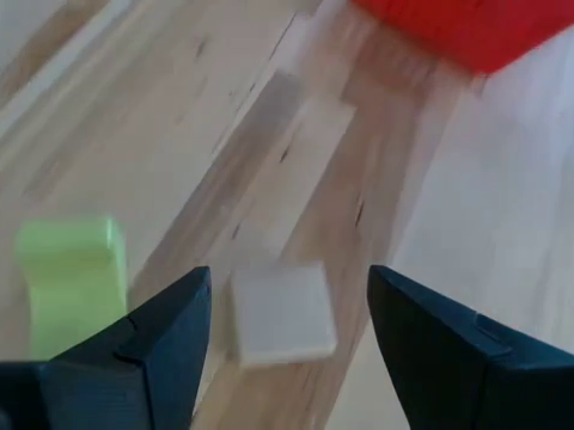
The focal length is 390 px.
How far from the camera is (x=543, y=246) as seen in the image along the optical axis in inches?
7.53

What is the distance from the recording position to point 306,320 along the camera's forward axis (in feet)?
0.503

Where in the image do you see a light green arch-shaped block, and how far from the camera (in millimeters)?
[73, 281], 120 millimeters

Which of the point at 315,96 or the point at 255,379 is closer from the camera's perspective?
the point at 255,379

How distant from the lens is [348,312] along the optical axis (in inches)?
6.24

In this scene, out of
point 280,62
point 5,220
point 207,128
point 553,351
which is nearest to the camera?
point 553,351

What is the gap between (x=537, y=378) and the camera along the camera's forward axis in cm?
5.2

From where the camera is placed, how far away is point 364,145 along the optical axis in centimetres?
18.8

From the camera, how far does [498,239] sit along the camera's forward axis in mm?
187

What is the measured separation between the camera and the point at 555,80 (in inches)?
9.22

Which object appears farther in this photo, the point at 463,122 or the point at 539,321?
the point at 463,122

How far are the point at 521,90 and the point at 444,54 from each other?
5.0cm

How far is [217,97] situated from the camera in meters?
0.179

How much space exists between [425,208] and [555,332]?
0.076 metres

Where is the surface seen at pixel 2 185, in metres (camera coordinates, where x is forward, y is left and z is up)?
(0.143, 0.112, 0.012)

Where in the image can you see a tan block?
(282, 313)

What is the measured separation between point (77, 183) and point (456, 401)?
0.484 feet

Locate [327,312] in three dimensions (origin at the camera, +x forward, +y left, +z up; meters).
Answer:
(0.156, -0.016, -0.039)

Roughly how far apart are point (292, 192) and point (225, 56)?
0.254ft
